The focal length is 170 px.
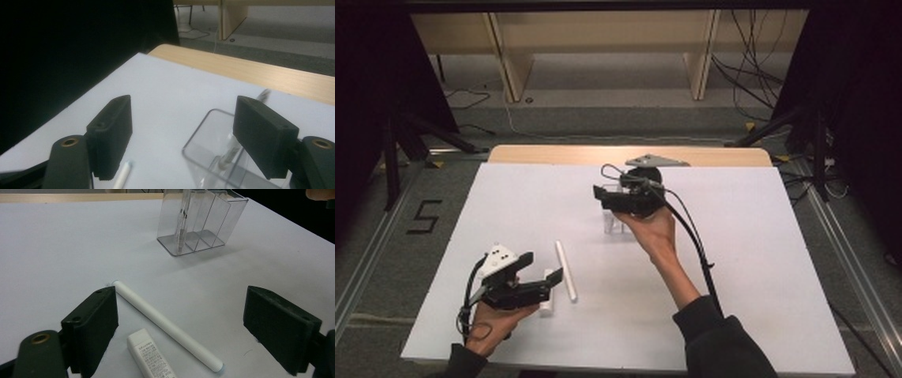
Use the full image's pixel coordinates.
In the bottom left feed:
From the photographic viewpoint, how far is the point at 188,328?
18.7cm

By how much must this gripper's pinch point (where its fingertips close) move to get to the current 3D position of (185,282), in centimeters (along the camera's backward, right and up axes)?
(-12.5, 1.6, 0.8)

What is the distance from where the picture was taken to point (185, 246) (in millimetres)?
268

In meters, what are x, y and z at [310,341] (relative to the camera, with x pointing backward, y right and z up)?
(-0.062, 0.052, -0.021)

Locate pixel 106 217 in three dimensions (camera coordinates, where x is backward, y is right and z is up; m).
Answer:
(-0.321, -0.114, 0.124)

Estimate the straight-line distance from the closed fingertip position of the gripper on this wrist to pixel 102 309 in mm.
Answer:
54

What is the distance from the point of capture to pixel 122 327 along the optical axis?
0.566 ft

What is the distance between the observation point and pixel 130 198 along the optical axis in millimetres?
453

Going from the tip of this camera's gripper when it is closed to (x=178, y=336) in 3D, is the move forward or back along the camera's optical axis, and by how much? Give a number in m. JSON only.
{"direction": "forward", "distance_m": 0.057}

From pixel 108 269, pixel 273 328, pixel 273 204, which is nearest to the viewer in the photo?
pixel 273 328

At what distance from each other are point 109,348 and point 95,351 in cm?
9.4

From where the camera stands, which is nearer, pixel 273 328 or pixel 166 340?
pixel 273 328

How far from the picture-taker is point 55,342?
57 millimetres

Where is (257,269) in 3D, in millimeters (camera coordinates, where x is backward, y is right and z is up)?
(-295, 157, 25)

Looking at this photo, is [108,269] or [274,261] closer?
[108,269]

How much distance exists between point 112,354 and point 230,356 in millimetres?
115

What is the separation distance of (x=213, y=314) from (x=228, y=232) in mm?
172

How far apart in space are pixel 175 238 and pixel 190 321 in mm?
128

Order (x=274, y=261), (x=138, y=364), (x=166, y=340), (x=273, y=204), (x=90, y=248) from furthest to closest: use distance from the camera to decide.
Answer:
(x=273, y=204) > (x=274, y=261) > (x=90, y=248) > (x=166, y=340) > (x=138, y=364)

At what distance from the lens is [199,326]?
7.53 inches

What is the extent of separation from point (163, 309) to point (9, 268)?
0.605 feet

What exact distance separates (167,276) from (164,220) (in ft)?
0.30

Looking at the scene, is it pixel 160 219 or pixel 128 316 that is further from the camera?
pixel 160 219

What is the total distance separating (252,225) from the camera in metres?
0.43

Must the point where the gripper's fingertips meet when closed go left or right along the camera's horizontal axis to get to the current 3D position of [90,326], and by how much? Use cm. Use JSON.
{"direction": "left", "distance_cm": 4.0}

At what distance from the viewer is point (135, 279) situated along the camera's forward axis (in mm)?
222

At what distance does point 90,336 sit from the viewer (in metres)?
0.07
